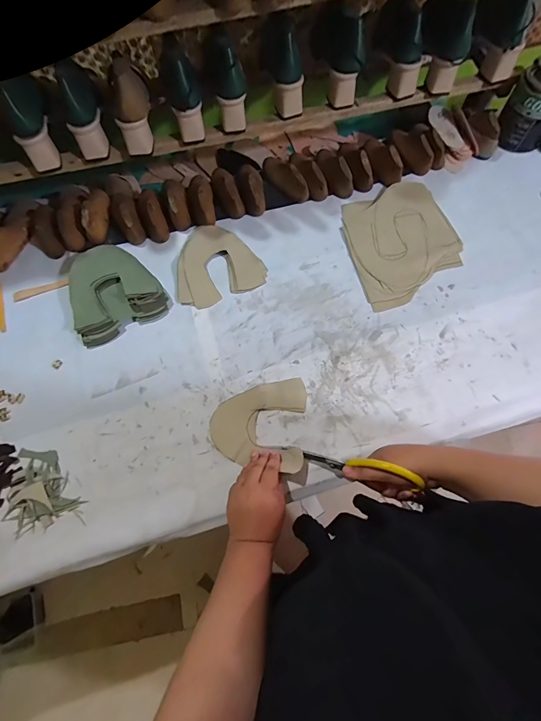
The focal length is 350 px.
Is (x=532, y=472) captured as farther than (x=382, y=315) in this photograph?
No

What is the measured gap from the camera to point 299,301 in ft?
2.238

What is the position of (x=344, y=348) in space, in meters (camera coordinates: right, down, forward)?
(0.135, -0.022, 0.639)

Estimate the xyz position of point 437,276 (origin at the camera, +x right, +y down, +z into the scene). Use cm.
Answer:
(33.0, -16.4, 69.0)

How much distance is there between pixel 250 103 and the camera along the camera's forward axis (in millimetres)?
1001

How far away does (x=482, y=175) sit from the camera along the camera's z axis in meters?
0.772

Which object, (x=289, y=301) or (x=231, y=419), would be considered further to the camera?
(x=289, y=301)

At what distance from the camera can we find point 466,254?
70.0 centimetres

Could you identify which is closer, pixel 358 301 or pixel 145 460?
pixel 145 460

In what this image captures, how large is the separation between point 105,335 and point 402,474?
54.7 centimetres

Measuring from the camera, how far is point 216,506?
55.5cm

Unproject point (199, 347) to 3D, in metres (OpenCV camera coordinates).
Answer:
(-0.131, -0.023, 0.650)

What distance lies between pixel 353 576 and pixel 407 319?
46.5 centimetres

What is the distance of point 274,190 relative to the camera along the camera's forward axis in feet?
2.508

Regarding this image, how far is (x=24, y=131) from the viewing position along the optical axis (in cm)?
60.5

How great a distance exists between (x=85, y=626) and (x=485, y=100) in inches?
76.65

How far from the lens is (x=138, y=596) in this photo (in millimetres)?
1194

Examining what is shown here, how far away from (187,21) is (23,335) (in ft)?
1.965

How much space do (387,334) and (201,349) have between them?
0.346m

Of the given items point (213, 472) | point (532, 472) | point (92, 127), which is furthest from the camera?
point (92, 127)

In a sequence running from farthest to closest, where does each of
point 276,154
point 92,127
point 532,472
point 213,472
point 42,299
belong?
1. point 276,154
2. point 42,299
3. point 92,127
4. point 213,472
5. point 532,472

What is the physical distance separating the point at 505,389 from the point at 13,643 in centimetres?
162.3

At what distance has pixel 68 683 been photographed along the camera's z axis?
1187 millimetres
